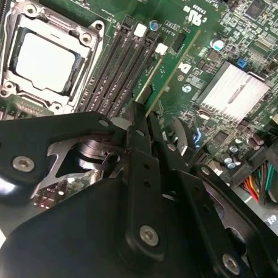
Query: Is the socket at (47,61) more than 20 cm wide, edge to edge?
Result: No
Query: From this vantage point, how far off is the socket at (47,61)? Tell me briefly.
Result: Along the camera's viewing axis, the socket at (47,61) is 20.3 cm out.
